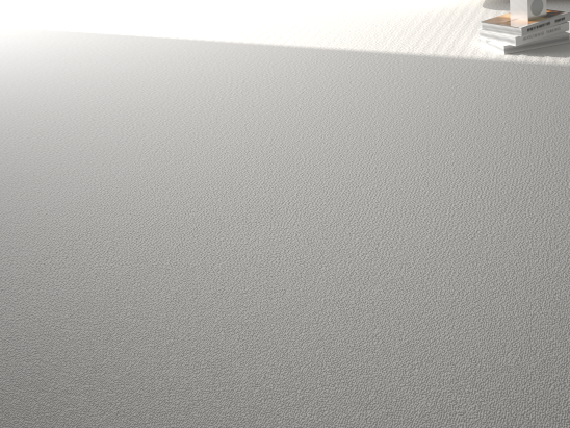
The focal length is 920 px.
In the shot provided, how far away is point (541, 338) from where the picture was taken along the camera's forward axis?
1.54 m

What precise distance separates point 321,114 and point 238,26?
53.5 inches

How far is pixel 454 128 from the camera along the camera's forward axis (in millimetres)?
2503

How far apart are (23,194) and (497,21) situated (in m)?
1.72

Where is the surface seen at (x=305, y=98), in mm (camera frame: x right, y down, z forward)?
(64, -367, 2906)

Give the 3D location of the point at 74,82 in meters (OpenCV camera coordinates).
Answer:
(-0.77, -0.48, 3.39)

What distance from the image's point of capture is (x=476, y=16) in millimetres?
3679

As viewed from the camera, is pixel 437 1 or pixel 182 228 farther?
pixel 437 1

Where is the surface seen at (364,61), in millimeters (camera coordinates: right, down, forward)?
(282, -539, 3224)

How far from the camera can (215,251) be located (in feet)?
6.51

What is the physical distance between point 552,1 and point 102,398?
2904mm

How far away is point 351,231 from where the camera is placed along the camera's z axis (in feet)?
6.54

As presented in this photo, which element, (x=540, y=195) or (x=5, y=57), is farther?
(x=5, y=57)

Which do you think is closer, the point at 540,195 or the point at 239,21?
the point at 540,195

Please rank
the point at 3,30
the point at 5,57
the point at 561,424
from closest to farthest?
the point at 561,424
the point at 5,57
the point at 3,30

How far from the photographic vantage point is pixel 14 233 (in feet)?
7.19

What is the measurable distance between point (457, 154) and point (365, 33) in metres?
1.40

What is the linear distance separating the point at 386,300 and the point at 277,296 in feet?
0.69

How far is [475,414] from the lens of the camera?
1.38 meters

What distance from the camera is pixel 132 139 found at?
8.94 feet

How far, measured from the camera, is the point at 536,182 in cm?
211

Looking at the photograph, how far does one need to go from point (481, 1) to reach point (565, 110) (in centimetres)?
153

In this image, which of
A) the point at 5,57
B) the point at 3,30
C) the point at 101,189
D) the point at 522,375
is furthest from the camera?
the point at 3,30
